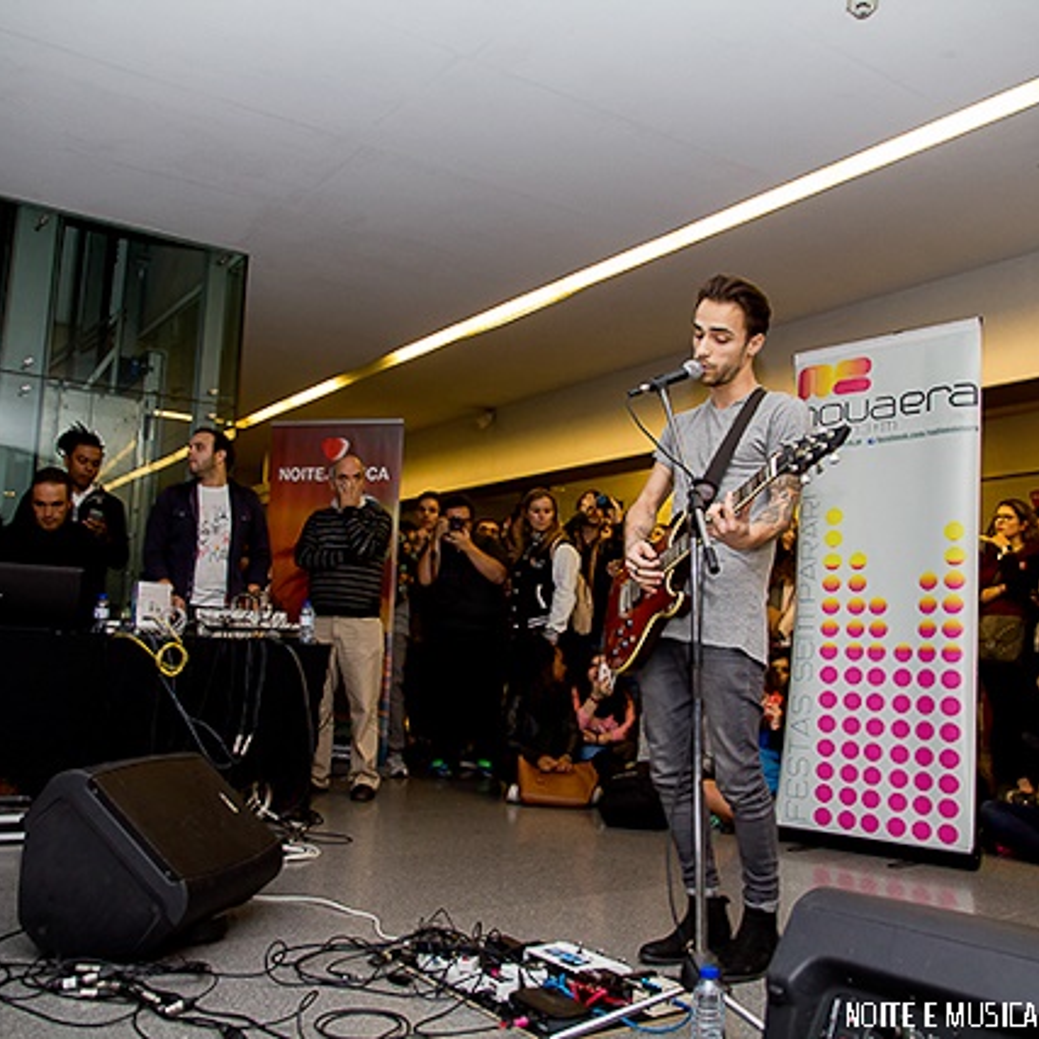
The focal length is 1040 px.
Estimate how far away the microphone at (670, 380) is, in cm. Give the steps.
Opposite edges: (629, 397), (699, 362)
True span across the view: about 15.8 cm
Span in pixels = sqrt((699 - 629)^2 + (397 - 362)^2) = 78 px
Distance from the camera = focal length * true span / span in pixels = 1040 * 15.8 / 78 = 210.7 cm
